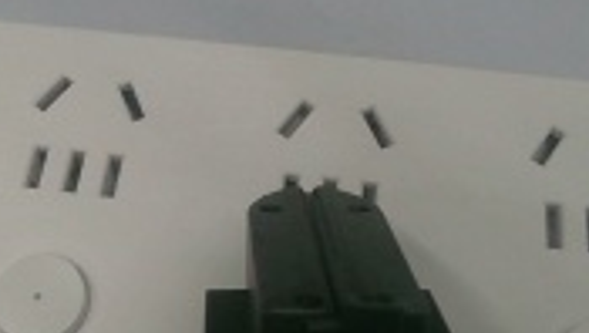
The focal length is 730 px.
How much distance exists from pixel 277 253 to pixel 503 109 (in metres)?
0.062

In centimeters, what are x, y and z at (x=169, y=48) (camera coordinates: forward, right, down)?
(13.0, -2.2, -2.1)

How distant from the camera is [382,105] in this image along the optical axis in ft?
0.417

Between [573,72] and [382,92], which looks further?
[573,72]

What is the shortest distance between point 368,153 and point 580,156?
3.5cm

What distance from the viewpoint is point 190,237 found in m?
0.114

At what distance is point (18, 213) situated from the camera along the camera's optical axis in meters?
0.114

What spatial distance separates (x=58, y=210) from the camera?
0.376 feet

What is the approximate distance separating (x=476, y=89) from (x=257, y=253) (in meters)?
0.063

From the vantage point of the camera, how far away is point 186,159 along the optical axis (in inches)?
4.73

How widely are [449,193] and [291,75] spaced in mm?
34

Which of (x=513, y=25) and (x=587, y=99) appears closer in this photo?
(x=587, y=99)

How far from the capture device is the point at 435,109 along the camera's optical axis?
0.418 ft

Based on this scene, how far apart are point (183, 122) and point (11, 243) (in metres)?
0.034

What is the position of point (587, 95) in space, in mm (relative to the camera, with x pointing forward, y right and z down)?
(130, 50, -12)

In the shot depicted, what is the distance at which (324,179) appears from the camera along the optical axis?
0.394 ft

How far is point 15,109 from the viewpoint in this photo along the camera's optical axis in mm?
122

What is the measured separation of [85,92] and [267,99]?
0.103ft

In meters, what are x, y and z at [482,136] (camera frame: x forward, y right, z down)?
(0.125, 0.031, -0.005)

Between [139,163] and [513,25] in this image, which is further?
[513,25]

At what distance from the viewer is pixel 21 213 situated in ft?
0.374
